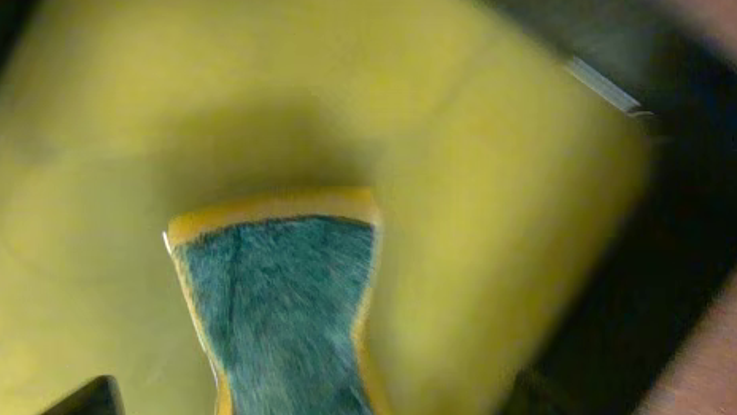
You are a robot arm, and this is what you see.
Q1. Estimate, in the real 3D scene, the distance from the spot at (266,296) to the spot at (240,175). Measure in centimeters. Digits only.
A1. 3.7

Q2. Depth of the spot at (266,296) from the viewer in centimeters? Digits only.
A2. 12.3

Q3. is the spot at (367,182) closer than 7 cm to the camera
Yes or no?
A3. No.

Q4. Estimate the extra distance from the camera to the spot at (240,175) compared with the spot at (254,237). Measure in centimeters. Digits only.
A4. 2.1

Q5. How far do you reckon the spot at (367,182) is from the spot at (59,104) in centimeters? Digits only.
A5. 8.6

